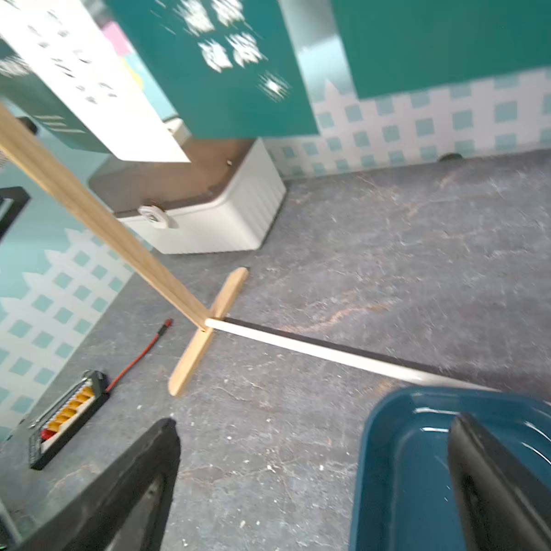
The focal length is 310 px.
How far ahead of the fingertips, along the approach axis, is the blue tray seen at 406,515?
0.092 m
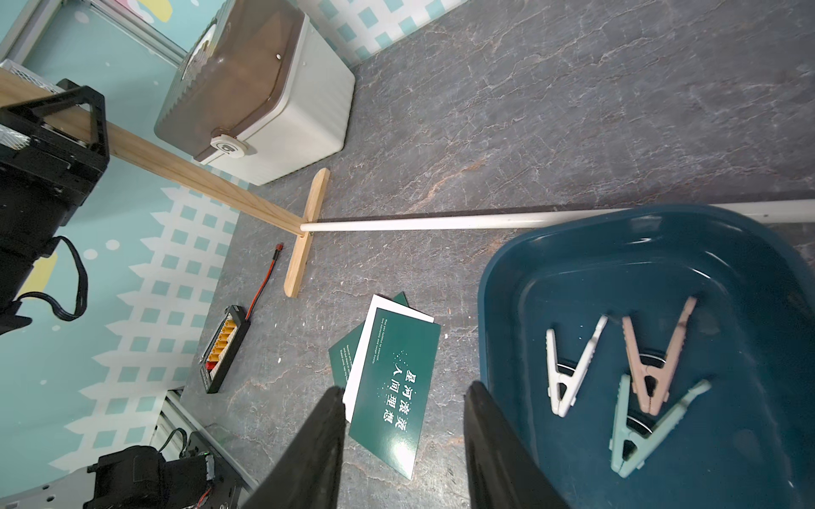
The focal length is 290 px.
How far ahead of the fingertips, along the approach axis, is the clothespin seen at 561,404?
0.087 m
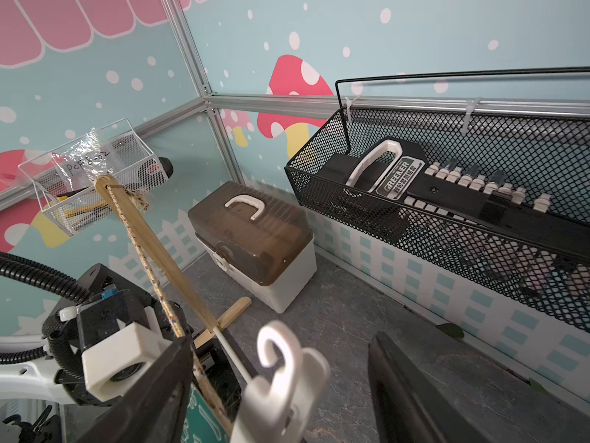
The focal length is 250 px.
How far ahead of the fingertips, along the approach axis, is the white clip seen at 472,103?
0.258 m
